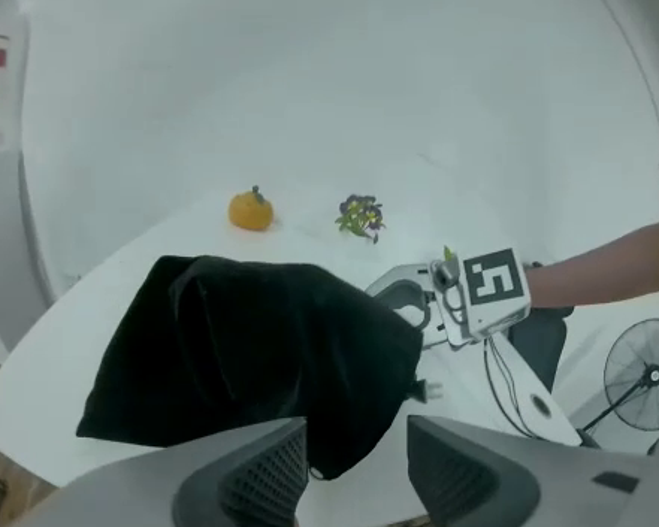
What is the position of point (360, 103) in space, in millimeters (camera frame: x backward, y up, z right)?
(-502, 389, 66)

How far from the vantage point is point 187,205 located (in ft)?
1.916

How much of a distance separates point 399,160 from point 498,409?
1.984 ft

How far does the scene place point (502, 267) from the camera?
0.605 feet

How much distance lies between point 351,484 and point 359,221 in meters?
0.483

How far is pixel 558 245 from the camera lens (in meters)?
0.670

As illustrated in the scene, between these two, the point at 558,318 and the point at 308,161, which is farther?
the point at 558,318

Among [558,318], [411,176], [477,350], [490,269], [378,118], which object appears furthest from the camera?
[558,318]

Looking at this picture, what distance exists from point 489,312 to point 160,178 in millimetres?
766

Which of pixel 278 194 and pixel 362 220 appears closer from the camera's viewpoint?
pixel 362 220

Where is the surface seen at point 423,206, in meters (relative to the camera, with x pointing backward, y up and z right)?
(-0.615, 0.169, 0.264)

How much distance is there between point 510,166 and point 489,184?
0.095m

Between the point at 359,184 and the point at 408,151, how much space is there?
0.155m

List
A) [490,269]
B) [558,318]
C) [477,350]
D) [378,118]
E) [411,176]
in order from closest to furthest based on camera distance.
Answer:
[490,269] < [477,350] < [378,118] < [411,176] < [558,318]

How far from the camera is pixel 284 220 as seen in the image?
62.1cm

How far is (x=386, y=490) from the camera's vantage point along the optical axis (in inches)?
5.25

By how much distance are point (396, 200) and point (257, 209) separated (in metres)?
0.360

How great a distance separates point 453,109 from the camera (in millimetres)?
500

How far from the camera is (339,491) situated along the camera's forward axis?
0.414 ft

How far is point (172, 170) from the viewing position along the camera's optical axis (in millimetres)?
543

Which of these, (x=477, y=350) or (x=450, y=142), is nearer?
(x=477, y=350)

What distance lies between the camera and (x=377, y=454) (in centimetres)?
16.6

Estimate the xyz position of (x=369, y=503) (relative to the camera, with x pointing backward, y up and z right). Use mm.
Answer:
(-120, -198, 28)
